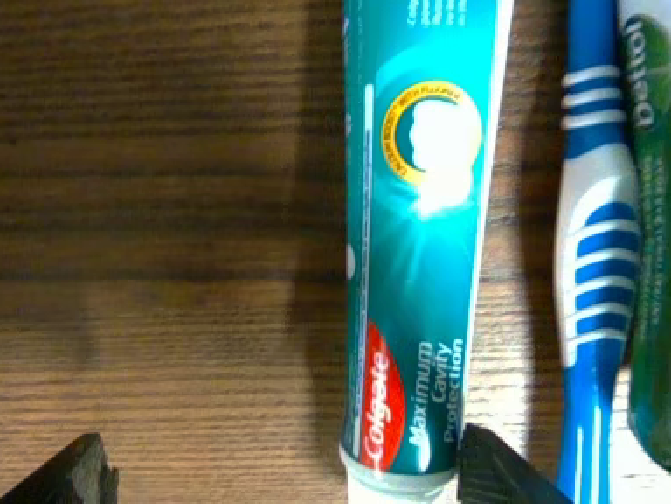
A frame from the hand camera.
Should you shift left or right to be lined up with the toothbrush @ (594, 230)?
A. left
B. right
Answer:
B. right
